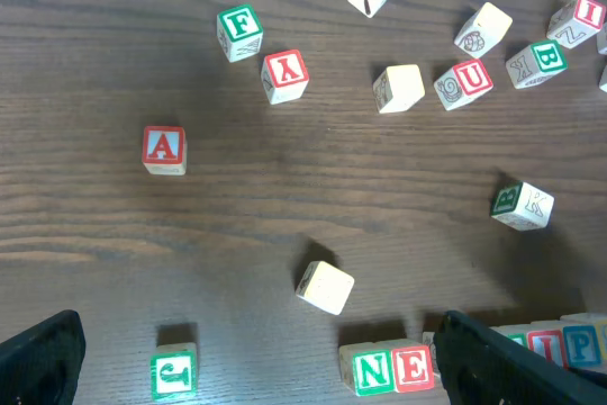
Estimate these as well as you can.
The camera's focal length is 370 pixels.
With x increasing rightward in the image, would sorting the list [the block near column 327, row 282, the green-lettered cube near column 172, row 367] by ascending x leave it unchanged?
No

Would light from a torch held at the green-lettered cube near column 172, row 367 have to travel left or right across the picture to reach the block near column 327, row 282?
Right

